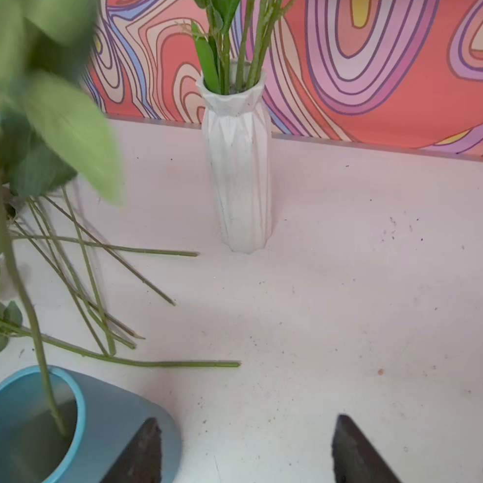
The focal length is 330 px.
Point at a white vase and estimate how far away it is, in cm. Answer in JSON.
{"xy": [236, 122], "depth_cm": 34.7}
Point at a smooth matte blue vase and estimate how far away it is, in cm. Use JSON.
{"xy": [13, 447], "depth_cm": 22.6}
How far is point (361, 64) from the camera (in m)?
0.551
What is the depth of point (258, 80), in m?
0.330
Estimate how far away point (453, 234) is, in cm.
50.1
